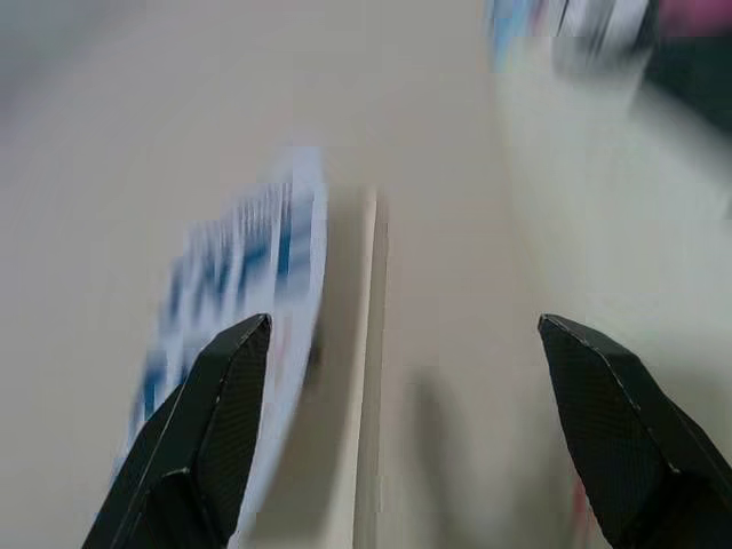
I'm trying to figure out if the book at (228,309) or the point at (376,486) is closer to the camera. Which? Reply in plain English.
Between the book at (228,309) and the point at (376,486), the lens is nearest to the point at (376,486).

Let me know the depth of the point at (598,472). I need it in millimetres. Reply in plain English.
Along the camera's viewing axis, the point at (598,472) is 81 mm out.

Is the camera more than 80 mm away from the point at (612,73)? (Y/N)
Y

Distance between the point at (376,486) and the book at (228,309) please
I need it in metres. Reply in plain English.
The segment joining the point at (376,486) and the book at (228,309) has a length of 0.096 m.

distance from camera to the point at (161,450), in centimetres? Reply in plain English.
In camera coordinates, the point at (161,450) has a depth of 6.8 cm.

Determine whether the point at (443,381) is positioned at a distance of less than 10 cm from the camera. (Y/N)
N

